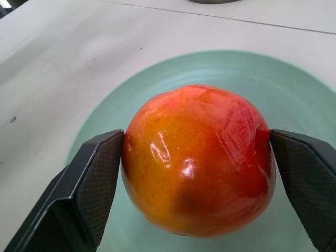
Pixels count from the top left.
To fit around the fruit at (x=198, y=159), the fingers should spread 64 millimeters.
